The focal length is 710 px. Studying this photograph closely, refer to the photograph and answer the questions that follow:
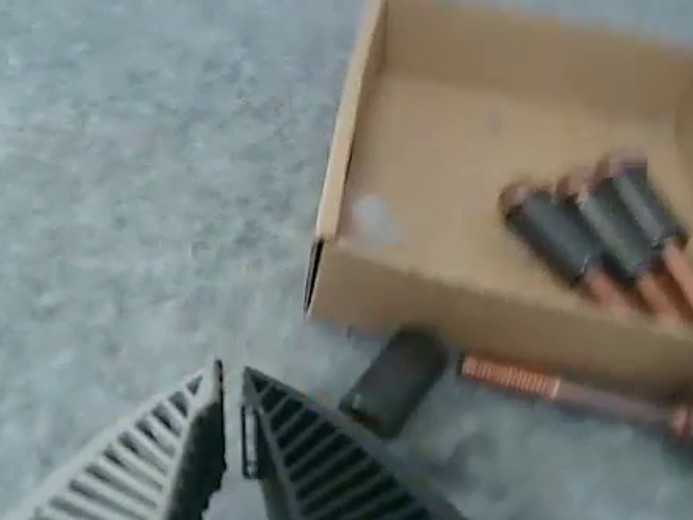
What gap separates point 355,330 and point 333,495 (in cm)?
11.9

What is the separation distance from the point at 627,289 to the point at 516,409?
0.055 metres

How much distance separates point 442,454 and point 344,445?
0.092 metres

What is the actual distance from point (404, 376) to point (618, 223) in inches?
3.60

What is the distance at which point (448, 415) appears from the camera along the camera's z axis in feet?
0.652

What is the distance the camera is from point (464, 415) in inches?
7.86

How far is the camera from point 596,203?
0.766 ft

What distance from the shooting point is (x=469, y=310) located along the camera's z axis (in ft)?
0.650

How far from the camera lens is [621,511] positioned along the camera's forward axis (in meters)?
0.193

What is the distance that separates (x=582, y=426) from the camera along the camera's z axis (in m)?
0.203

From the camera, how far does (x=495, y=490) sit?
0.189 meters

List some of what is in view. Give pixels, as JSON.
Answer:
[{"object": "loose bolt", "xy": [583, 395]}]

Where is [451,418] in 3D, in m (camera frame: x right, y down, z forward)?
(0.029, 0.044, 0.198)

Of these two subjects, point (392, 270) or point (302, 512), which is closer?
point (302, 512)

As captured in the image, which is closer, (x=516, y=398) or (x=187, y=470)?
(x=187, y=470)

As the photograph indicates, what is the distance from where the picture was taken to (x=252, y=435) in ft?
0.395

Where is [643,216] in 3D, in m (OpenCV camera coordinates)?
(0.093, -0.014, 0.232)
